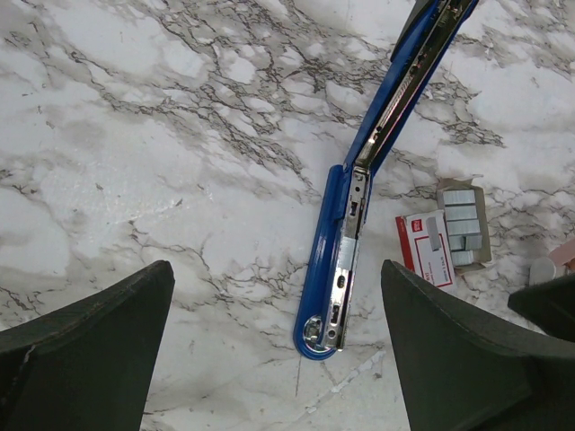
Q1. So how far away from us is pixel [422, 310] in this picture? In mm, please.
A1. 102

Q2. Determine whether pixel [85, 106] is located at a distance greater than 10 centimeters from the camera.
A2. Yes.

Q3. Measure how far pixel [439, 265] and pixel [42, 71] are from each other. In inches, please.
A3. 13.1

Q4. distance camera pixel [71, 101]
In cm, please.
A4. 27.7

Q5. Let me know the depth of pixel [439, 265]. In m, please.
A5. 0.316

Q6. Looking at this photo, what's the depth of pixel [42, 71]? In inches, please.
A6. 10.8

